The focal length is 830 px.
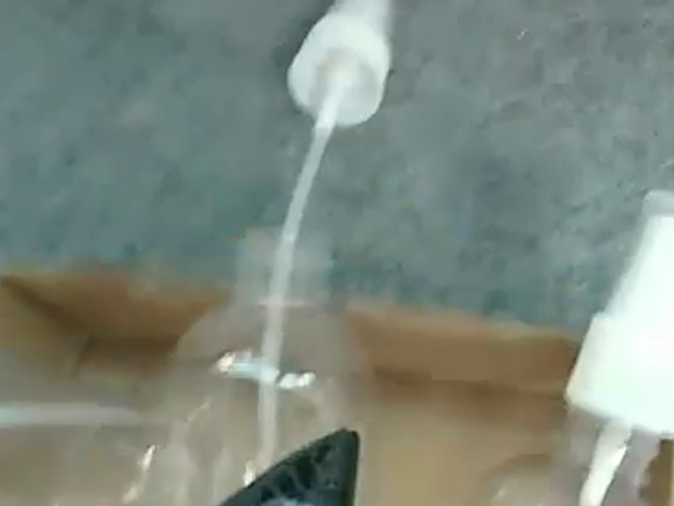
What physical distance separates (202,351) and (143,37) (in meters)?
0.114

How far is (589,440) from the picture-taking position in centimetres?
14.8

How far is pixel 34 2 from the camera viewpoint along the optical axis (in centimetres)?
26.4

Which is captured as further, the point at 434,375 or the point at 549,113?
the point at 549,113

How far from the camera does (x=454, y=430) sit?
20.2 centimetres

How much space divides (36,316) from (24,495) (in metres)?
0.040

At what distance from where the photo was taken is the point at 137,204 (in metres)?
0.237

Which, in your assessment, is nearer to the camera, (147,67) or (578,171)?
(578,171)

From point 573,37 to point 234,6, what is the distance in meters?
0.099

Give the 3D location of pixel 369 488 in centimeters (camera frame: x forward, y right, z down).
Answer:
(20.1, 0.8, 5.7)

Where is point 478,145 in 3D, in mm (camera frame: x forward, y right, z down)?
(229, 39, -30)

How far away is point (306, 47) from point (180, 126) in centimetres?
4.4

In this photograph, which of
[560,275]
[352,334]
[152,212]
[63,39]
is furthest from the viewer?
[63,39]

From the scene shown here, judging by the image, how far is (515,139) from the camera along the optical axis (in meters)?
0.228

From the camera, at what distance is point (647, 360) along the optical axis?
142mm

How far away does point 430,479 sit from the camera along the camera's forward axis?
199mm

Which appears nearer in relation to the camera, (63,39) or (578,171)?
(578,171)

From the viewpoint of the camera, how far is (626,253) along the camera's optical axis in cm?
21.3

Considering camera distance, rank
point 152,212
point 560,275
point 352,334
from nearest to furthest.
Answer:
point 352,334, point 560,275, point 152,212

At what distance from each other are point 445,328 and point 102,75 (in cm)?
13.6

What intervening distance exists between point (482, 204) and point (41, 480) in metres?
0.127

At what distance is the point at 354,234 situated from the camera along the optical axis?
22.5cm

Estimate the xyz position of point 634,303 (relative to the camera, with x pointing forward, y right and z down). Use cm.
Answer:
(14.6, 5.4, 0.9)
